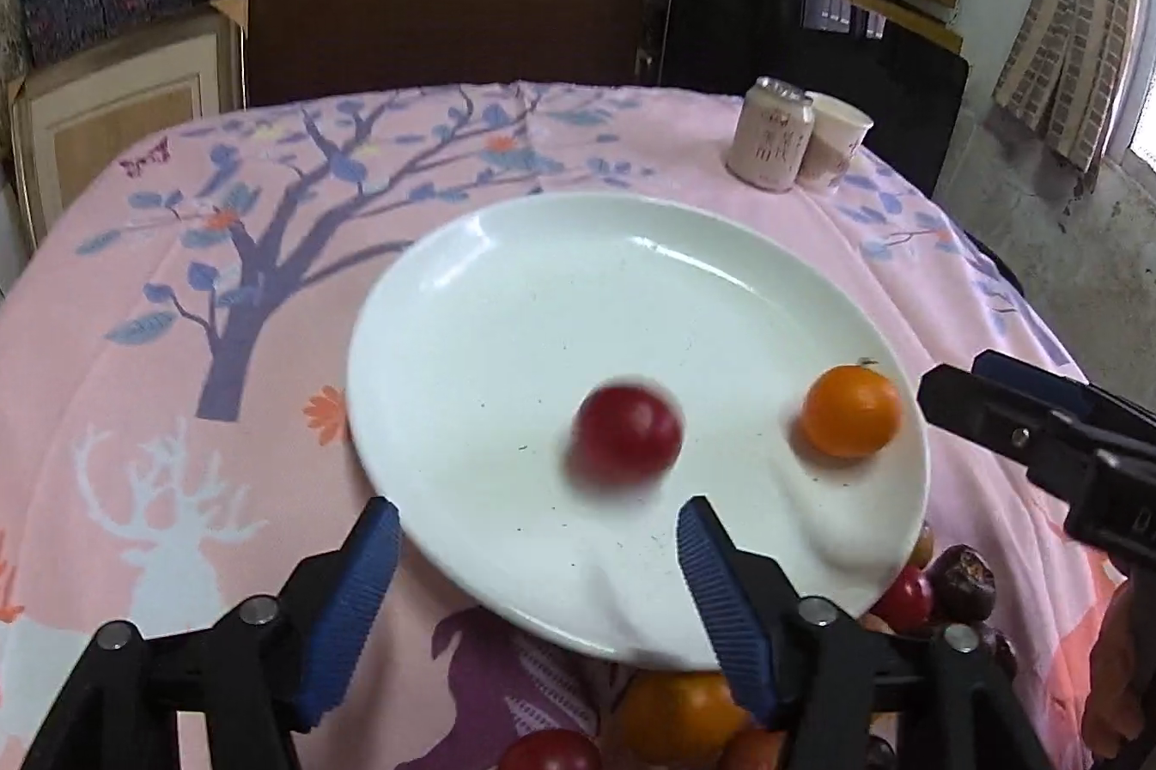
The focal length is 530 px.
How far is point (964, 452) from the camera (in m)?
0.23
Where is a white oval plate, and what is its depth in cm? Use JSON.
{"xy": [458, 290], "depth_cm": 25.3}
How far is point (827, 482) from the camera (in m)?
0.20
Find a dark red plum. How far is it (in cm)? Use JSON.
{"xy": [625, 439], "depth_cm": 17.8}
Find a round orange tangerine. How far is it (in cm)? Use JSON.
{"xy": [851, 409], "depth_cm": 19.1}
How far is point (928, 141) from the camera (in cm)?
110.0
